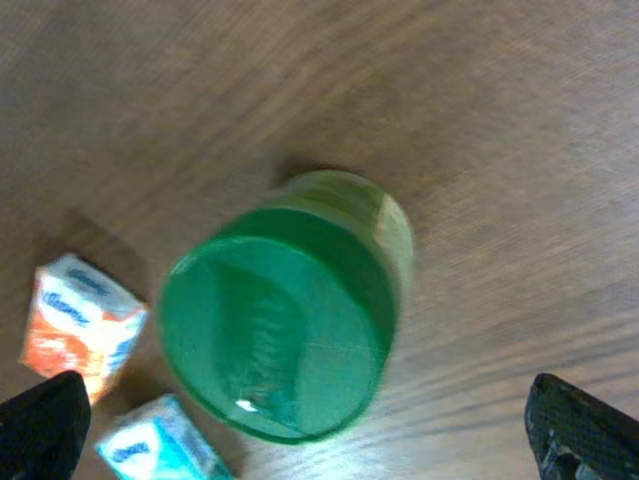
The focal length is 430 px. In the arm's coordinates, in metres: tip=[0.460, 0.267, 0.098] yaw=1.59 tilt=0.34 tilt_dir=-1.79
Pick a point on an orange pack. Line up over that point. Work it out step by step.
Orange pack: pixel (88, 315)
Going straight down, the gripper lands at: (328, 347)
Error right in the image ≈ -0.141 m
Error up in the image ≈ -0.046 m, ignoring height (the point only appears above the landing spot because of the viewpoint)
Image right, in the arm's axes = (cos(yaw), sin(yaw)) = (cos(1.59), sin(1.59)) = (-0.019, 1.000)
Image up, in the arm's axes = (-sin(yaw), cos(yaw)) = (-1.000, -0.019)
Move = error right * image right + error up * image up = -0.141 * (-0.019, 1.000) + (-0.046) * (-1.000, -0.019) = (0.049, -0.140) m
Goal = tip + move = (0.460, 0.267) + (0.049, -0.140) = (0.509, 0.127) m
Length of the move = sqrt(0.049^2 + (-0.140)^2) = 0.148 m
Already lined up (within 0.02 m)? 0.148 >= 0.02, so no
